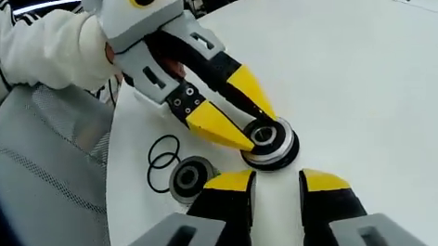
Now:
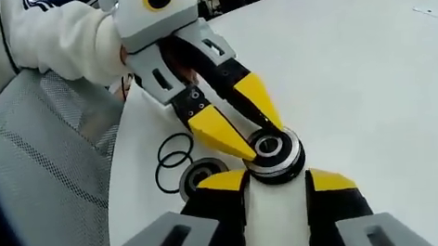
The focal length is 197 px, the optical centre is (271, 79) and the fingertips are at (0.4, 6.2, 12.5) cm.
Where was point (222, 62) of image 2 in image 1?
[212, 56]
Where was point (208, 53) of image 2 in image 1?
[197, 47]
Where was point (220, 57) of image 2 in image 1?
[210, 50]
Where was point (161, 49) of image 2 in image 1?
[149, 46]
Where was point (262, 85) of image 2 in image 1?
[253, 78]
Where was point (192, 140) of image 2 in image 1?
[179, 141]
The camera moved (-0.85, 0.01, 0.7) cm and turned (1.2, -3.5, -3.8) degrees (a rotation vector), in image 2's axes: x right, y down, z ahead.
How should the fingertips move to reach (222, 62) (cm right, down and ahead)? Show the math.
In image 1: (212, 56)
Lens distortion: small
Without the rotation = (212, 56) rotated by (-1.2, 3.5, 3.8) degrees = (226, 57)
Disparity in y = 57 - 62 = -5 px, too small to triangulate
Depth by eye ≈ 14.9 cm
Right of the camera ≈ -3.9 cm
Down from the camera ≈ -1.3 cm
Offset = (right, down, depth) - fingertips = (-3.9, -1.3, 14.9) - (0.4, 6.2, 12.5) = (-4.3, -7.5, 2.4) cm
Between the fingers? no
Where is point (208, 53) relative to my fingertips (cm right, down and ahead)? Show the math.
In image 1: (197, 47)
Lens distortion: small
Without the rotation = (197, 47) rotated by (-1.2, 3.5, 3.8) degrees = (213, 48)
Disparity in x = 213 - 208 = 5 px, too small to triangulate
Depth by eye ≈ 14.7 cm
Right of the camera ≈ -5.0 cm
Down from the camera ≈ -2.0 cm
Offset = (right, down, depth) - fingertips = (-5.0, -2.0, 14.7) - (0.4, 6.2, 12.5) = (-5.4, -8.2, 2.2) cm
Between the fingers? no
